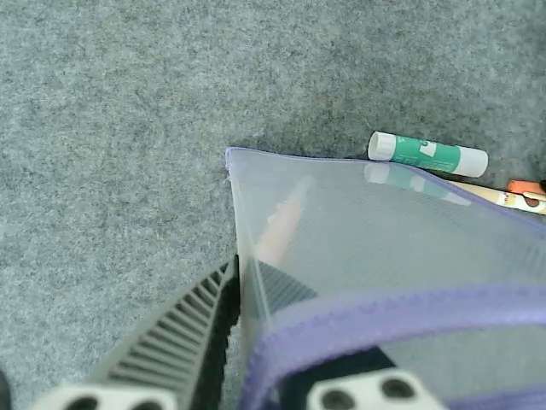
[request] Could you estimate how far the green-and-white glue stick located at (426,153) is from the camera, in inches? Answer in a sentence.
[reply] From the viewpoint of this photo, the green-and-white glue stick located at (426,153) is 10.6 inches away.
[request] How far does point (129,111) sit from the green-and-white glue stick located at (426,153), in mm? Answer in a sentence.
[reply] Taking depth into account, the green-and-white glue stick located at (426,153) and point (129,111) are 207 millimeters apart.
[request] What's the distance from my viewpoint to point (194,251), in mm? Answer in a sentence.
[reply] In this image, the depth of point (194,251) is roughly 269 millimeters.
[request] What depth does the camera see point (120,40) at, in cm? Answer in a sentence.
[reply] The range from the camera to point (120,40) is 26.3 centimeters.
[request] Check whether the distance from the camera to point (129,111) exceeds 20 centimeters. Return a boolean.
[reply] True
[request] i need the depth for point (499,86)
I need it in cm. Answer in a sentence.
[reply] From where the picture was taken, point (499,86) is about 29.1 centimeters away.
